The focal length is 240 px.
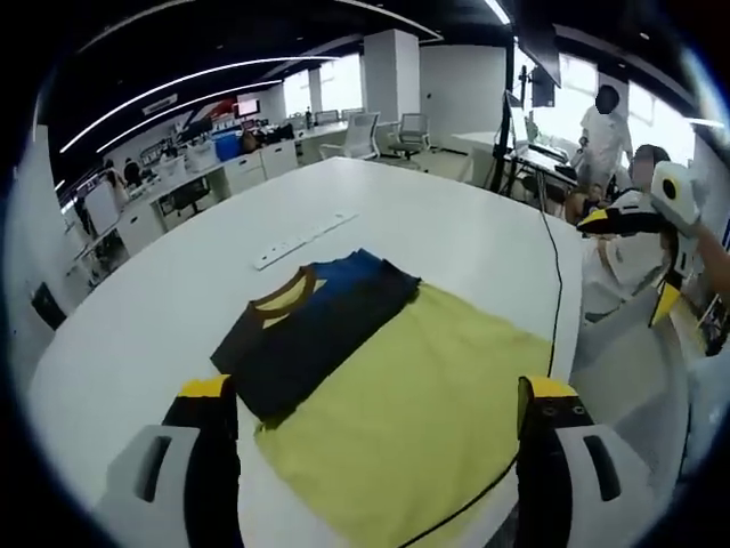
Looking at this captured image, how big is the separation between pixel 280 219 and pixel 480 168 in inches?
90.63

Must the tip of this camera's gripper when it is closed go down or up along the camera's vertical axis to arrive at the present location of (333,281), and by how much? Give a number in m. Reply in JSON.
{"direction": "up", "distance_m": 0.041}

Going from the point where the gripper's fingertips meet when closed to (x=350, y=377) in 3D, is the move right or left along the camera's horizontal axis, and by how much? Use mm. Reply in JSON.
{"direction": "left", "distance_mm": 28}

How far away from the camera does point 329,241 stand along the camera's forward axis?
52.8 cm

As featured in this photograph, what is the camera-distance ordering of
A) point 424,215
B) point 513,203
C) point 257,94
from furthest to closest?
point 257,94 > point 513,203 > point 424,215

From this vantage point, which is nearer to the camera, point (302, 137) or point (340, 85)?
point (302, 137)

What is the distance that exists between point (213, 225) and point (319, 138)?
271.7 cm

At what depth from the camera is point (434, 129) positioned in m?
4.298

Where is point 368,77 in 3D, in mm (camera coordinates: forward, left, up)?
(3244, 115, 3577)

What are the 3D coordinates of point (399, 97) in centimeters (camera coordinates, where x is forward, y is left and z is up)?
(323.2, -41.0, 299.9)

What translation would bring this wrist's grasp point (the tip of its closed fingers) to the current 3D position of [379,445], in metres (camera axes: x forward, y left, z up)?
(0.090, -0.007, -0.133)

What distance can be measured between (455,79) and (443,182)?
4.487 m

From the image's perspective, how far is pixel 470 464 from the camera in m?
0.187

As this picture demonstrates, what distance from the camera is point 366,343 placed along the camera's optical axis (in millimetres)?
323

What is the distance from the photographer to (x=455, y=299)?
0.374m

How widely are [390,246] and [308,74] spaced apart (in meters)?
7.081

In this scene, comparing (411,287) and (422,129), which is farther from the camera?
(422,129)

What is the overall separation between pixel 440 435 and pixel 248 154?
96.80 inches

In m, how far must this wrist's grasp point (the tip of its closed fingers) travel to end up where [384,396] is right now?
0.167

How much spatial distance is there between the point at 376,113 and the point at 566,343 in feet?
8.157

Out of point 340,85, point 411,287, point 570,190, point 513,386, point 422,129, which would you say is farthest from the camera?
point 340,85

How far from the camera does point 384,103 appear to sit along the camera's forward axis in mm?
3435

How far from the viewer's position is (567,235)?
0.532 meters

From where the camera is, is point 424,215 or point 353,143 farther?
point 353,143

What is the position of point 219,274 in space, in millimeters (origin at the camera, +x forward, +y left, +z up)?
(457, 347, 4)

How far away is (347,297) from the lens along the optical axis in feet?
1.261

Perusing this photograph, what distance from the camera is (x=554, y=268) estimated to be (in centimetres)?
42.3
